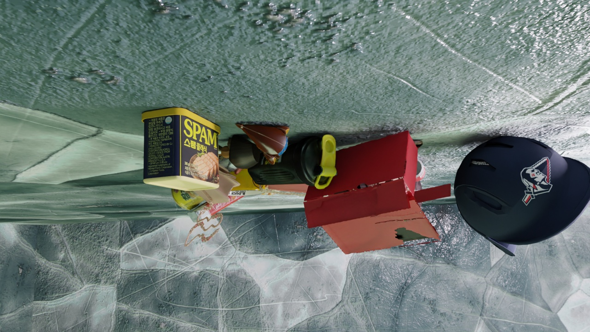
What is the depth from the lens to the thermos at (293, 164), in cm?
85.9
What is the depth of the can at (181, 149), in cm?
66.6
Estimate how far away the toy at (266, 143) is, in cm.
73.8
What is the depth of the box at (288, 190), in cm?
108.0
